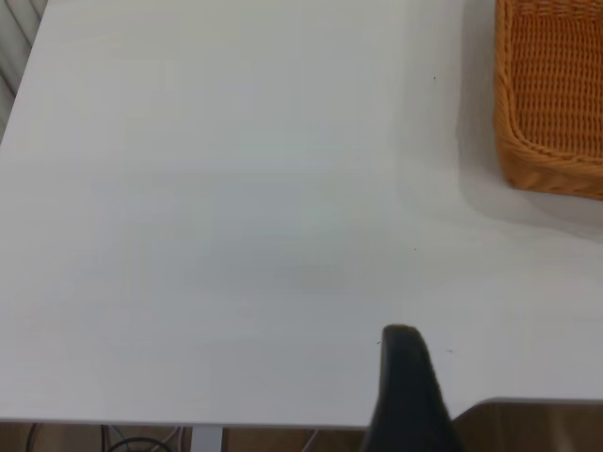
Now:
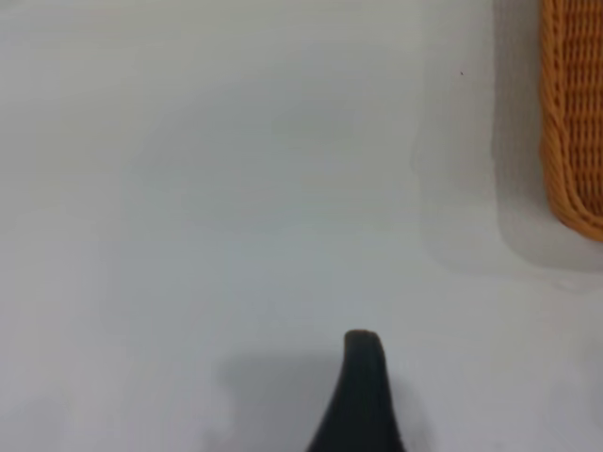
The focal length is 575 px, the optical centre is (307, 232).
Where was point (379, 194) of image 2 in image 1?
[361, 156]
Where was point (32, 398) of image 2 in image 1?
[35, 291]
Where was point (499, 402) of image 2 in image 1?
[455, 322]
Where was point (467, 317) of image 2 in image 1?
[430, 254]
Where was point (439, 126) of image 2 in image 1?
[414, 112]
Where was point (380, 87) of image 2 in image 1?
[367, 81]
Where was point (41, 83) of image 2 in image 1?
[87, 54]
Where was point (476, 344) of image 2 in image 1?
[437, 275]
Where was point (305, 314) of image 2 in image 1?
[291, 242]
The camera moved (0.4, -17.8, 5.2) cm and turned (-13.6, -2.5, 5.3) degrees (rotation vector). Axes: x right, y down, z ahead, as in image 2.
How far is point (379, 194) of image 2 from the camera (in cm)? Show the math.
In image 1: (361, 156)
Lens distortion: small
With the camera's turn undone = (361, 156) rotated by (13.6, 2.5, -5.3) degrees = (376, 3)
Shift in y = 3 - 194 = -191 px
Pixels from centre = 3 - 232 = -229 px
Depth = (focal length * move down - pixels from centre * move ahead) / shift = (575 * (-17.8) - (-229) * 5.2) / (-191) = (-10235 - (-1190.8)) / (-191) = -9044.2 / (-191) = 47.4 cm
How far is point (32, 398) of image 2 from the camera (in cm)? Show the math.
In image 1: (35, 291)
Lens distortion: small
With the camera's turn undone = (35, 291) rotated by (13.6, 2.5, -5.3) degrees = (66, 178)
Shift in y = 178 - 398 = -220 px
Pixels from centre = 178 - 232 = -54 px
Depth = (focal length * move down - pixels from centre * move ahead) / shift = (575 * (-17.8) - (-54) * 5.2) / (-220) = (-10235 - (-280.8)) / (-220) = -9954.2 / (-220) = 45.2 cm
